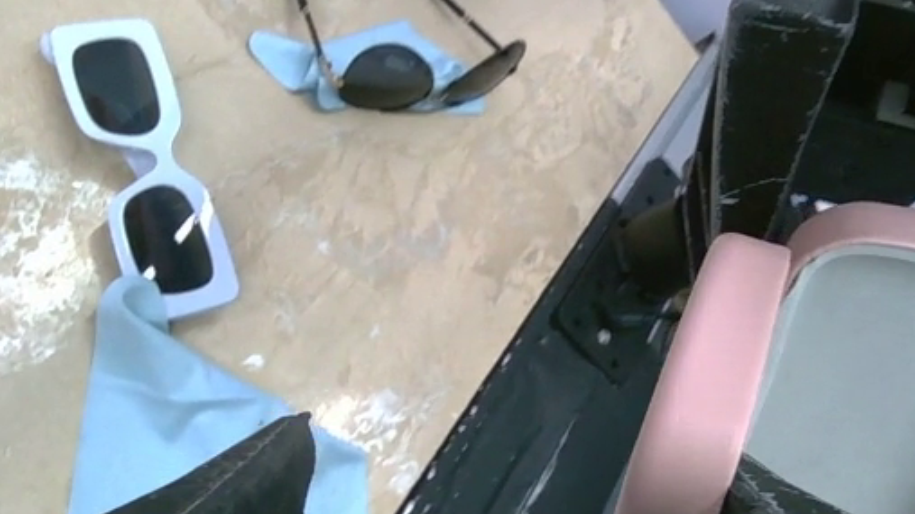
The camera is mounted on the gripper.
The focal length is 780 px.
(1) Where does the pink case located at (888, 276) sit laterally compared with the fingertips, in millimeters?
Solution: Best guess: 81 millimeters right.
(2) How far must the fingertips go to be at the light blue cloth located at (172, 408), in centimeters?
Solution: Something like 24.7 centimeters.
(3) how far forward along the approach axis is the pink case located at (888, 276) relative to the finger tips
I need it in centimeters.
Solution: It's 2.7 centimeters.
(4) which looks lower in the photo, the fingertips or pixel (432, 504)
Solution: In the photo, pixel (432, 504) appears lower than the fingertips.
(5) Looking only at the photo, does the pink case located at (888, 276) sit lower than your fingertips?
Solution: No.
